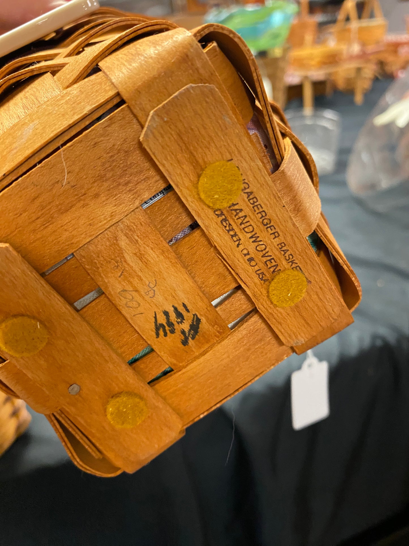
the white price tag at column 310, row 392_width: 2.3 centimetres
sensor-to-white price tag at column 310, row 392 distance: 30.8 centimetres
the yellow felt dot at column 220, row 184 breadth: 1.9 centimetres
